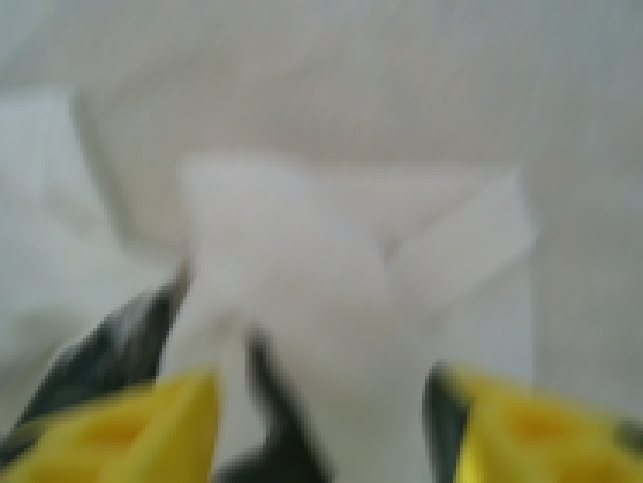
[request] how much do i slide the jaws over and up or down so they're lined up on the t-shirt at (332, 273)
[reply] Right 0.3 cm, up 1.5 cm
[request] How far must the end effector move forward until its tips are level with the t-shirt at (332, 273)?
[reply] 3.0 cm
